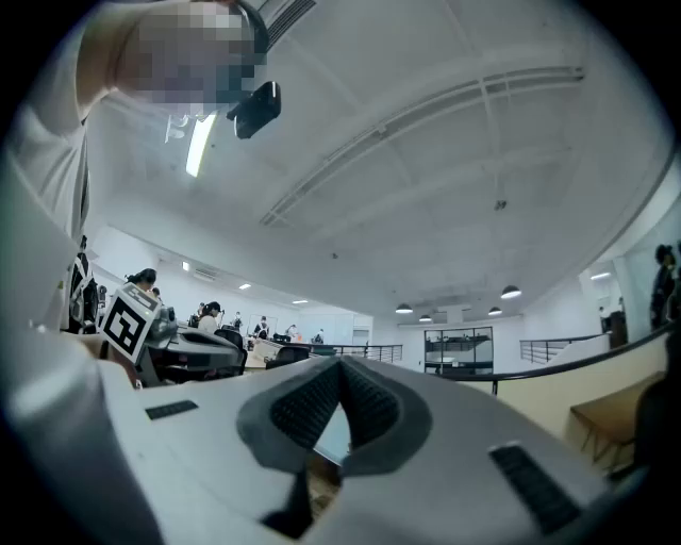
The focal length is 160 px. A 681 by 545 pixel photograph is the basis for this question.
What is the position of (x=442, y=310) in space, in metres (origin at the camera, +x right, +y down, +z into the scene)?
(4.089, 1.470, 5.838)

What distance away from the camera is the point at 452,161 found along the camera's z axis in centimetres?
185.2

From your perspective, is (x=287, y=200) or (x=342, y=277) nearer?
(x=287, y=200)

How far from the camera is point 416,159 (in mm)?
1982

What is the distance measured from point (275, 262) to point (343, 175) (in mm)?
2282

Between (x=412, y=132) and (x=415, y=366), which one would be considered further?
(x=415, y=366)

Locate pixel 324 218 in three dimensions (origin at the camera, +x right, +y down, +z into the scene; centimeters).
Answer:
(-38.2, -121.9, 342.0)

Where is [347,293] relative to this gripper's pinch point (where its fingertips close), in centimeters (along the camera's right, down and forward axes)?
(18.6, 51.6, 462.4)

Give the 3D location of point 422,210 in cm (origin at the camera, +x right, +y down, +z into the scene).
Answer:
(159.2, -124.8, 282.6)

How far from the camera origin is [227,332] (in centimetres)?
141.0

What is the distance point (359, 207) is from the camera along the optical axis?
3.030 meters

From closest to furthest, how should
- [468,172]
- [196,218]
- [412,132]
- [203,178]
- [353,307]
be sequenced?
[412,132], [468,172], [203,178], [196,218], [353,307]

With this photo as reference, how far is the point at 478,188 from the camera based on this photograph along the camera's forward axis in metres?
2.100

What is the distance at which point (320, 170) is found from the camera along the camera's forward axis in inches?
78.45

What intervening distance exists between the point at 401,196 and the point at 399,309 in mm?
3371

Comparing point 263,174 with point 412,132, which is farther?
point 263,174

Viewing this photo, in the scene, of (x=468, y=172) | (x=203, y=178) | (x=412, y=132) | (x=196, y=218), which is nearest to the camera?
(x=412, y=132)

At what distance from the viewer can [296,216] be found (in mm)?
3389

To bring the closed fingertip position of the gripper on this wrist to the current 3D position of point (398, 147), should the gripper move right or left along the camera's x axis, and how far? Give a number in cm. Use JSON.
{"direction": "right", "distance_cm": 81.9}

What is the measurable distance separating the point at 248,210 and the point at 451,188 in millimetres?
3944

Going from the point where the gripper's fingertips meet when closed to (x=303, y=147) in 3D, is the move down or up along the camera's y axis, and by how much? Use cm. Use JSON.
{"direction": "up", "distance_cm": 175.7}

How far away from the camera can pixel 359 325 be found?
18.480 ft

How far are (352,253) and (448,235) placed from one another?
99.76 inches

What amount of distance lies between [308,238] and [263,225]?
1.183m

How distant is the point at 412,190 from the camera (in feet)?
8.175

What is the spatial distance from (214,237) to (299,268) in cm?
197.4

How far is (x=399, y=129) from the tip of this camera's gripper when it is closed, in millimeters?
2282
